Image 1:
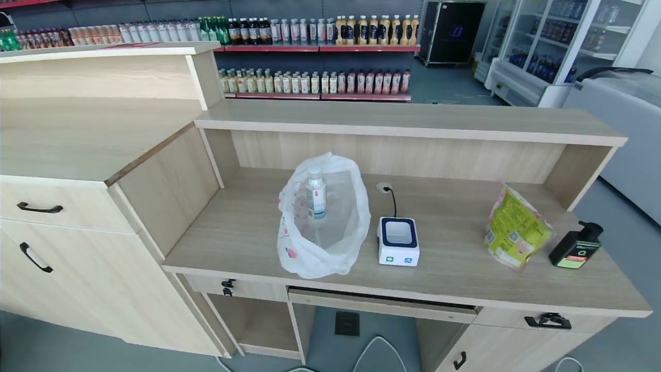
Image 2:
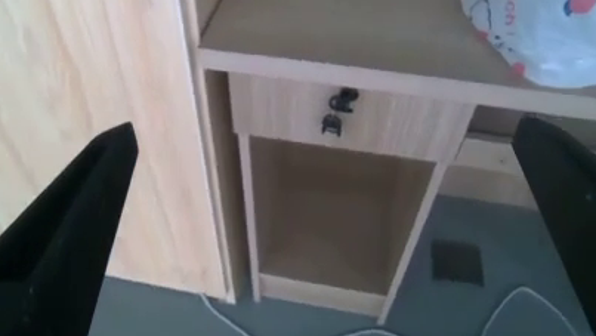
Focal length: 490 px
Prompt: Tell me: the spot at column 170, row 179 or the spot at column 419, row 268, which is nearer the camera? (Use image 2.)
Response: the spot at column 170, row 179

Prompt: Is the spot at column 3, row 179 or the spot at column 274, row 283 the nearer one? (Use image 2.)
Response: the spot at column 3, row 179

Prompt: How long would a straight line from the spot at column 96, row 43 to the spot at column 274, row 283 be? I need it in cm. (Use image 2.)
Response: ~57.6 centimetres

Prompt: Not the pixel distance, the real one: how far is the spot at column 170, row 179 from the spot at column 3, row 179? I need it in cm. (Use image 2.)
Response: ~28.7 centimetres

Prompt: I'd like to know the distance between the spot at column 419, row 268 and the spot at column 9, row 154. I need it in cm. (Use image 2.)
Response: ~81.2 centimetres

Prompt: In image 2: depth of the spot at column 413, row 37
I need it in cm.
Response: ~54.0 centimetres

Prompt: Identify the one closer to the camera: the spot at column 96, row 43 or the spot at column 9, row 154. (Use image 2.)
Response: the spot at column 96, row 43

